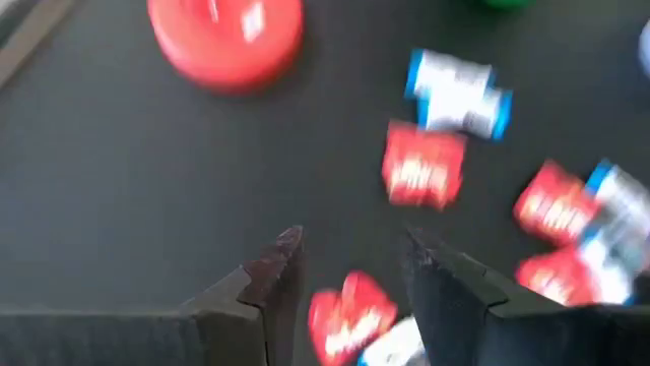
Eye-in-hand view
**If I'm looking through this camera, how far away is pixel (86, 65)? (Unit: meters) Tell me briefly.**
Pixel (86, 65) has a depth from the camera of 0.321 m.

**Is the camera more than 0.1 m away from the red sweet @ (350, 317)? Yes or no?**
Yes

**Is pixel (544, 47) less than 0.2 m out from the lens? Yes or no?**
No

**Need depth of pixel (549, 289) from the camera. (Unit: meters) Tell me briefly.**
Measured from the camera, pixel (549, 289) is 0.334 m away.

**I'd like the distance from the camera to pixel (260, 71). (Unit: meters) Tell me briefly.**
By my estimate, pixel (260, 71) is 0.315 m from the camera.

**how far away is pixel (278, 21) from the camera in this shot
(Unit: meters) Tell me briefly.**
Pixel (278, 21) lies at roughly 0.316 m from the camera.

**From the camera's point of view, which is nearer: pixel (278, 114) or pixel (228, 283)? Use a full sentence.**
Between pixel (278, 114) and pixel (228, 283), the one more in the foreground is pixel (228, 283).

